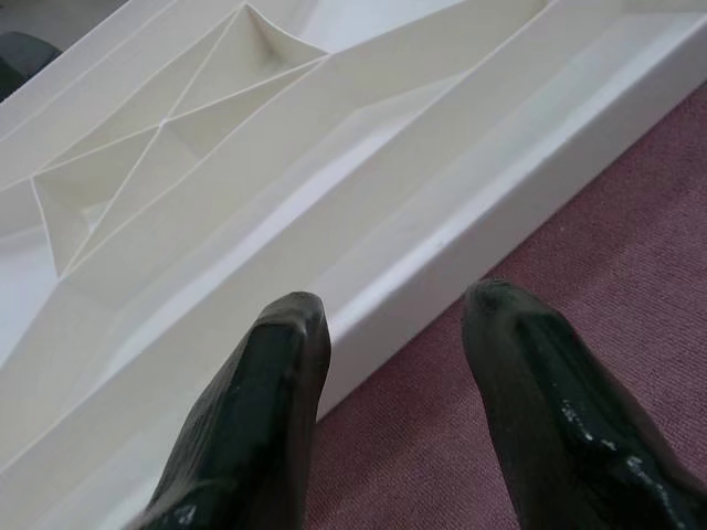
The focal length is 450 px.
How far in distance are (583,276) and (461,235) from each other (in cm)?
4.4

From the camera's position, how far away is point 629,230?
139 millimetres

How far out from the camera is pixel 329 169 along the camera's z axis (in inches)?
7.14

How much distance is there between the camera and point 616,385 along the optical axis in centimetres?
6.4

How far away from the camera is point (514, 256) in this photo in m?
0.149

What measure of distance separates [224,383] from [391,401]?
82mm

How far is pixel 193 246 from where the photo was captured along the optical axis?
0.187m

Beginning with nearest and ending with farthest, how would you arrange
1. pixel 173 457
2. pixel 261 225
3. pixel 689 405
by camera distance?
1. pixel 173 457
2. pixel 689 405
3. pixel 261 225

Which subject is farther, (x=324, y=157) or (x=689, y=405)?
(x=324, y=157)

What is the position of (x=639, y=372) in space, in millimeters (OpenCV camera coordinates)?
(76, 29, 121)

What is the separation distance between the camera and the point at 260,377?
6.5 cm

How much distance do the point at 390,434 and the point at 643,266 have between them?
3.54 inches

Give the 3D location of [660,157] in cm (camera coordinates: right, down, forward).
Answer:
(9.8, -3.5, 14.5)

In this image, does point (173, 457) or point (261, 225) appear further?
point (261, 225)

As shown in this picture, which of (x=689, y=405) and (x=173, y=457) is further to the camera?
(x=689, y=405)

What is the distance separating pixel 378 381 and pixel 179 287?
0.091 meters

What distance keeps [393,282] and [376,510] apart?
0.065 meters

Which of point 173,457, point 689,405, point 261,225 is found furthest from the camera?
point 261,225

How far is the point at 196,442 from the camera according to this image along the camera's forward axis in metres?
0.062

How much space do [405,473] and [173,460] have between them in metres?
0.081

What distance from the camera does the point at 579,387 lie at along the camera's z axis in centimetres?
6.3

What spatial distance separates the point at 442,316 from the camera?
0.144 m

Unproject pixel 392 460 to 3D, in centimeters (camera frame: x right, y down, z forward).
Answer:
(1.0, 5.7, 13.0)
